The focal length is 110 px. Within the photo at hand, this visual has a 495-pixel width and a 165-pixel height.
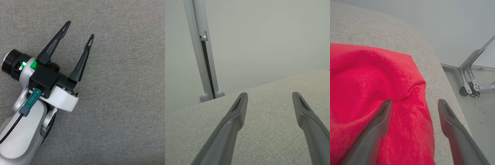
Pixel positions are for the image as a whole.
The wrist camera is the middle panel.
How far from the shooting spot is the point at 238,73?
602mm

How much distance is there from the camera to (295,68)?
30.21 inches

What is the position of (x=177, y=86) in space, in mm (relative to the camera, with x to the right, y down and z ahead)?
(-281, 19, 522)

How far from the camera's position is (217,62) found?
541 mm

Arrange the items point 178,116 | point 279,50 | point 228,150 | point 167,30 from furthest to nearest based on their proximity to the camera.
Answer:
point 279,50 → point 167,30 → point 178,116 → point 228,150

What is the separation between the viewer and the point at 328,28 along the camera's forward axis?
2.520 feet

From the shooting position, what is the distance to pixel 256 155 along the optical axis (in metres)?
0.130

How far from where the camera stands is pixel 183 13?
448mm

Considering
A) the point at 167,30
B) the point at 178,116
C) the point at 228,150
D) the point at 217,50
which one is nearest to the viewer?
the point at 228,150

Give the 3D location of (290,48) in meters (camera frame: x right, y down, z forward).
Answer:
(0.270, -0.216, 0.683)

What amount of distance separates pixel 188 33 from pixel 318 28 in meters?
0.786

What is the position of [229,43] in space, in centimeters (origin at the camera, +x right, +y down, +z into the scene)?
(-7.8, -17.0, 53.2)

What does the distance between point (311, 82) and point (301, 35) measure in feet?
1.645

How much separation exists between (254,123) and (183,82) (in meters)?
0.444

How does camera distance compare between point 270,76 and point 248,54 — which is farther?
point 270,76

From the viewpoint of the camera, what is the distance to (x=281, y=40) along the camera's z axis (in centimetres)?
63.6

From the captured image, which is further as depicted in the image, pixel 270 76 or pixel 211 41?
pixel 270 76

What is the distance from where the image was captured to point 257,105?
230 millimetres

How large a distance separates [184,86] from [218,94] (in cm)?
14.2

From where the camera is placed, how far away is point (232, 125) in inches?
2.89

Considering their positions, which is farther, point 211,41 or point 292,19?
point 292,19

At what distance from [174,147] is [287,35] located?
68.9 cm

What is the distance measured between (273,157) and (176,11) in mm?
530
